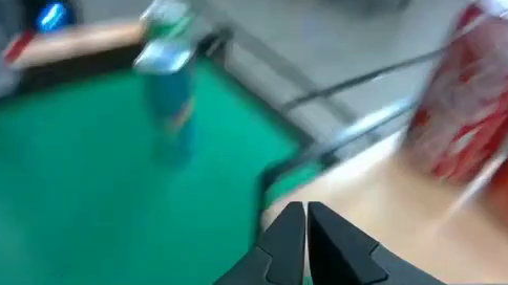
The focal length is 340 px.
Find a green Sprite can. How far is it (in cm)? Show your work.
Location: (168, 15)
Edge pixels: (142, 20), (191, 13)
Size in pixels = sqrt((191 - 142)**2 + (20 - 13)**2) = 49 px
Physical size ~ 6.7 cm
Distance from the camera = focal length * physical size / size in pixels = 340 * 6.7 / 49 = 46.5 cm
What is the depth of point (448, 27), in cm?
303.0
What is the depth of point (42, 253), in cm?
33.1
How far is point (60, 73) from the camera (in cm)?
52.0
